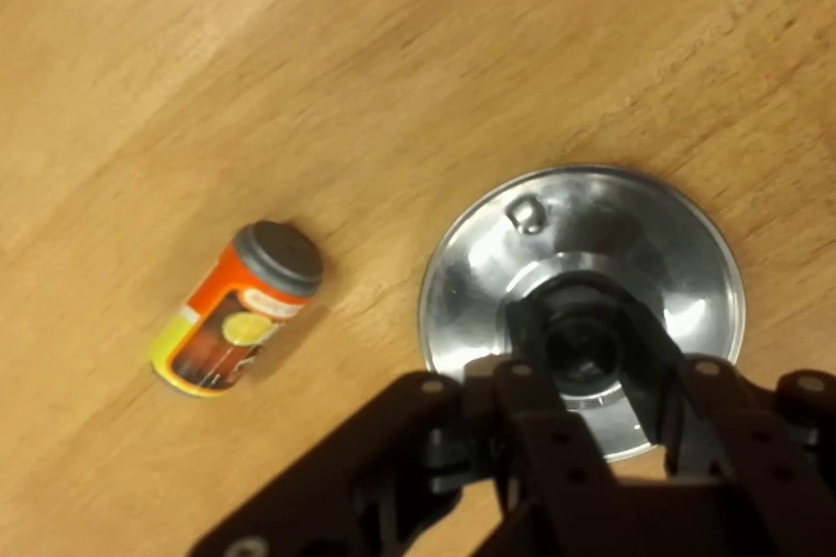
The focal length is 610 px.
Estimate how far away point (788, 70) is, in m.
0.166
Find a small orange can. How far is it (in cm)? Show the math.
Position in the image: (258, 288)
Edges: (179, 387), (299, 233)
Size in pixels = sqrt((299 - 179)^2 + (387 - 233)^2) = 195 px
True size: about 5.8 cm
Distance = focal length * true size / size in pixels = 610 * 5.8 / 195 = 18.1 cm
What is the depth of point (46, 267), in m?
0.204
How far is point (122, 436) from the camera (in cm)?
22.3
